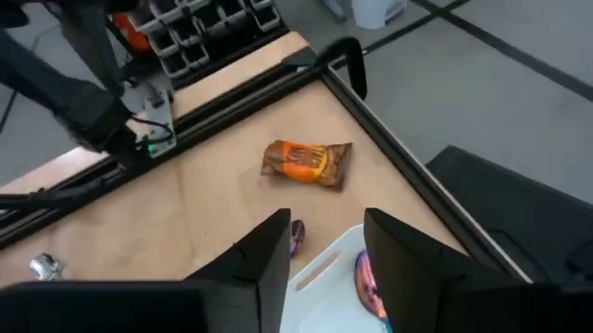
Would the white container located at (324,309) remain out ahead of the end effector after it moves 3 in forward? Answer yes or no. yes
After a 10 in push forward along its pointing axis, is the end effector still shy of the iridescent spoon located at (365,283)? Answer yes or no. no
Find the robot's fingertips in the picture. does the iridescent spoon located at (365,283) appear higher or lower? lower
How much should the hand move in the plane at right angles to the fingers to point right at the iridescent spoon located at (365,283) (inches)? 2 in to the right, then 6 in down
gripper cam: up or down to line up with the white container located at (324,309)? down
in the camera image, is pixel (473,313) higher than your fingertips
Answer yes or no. no
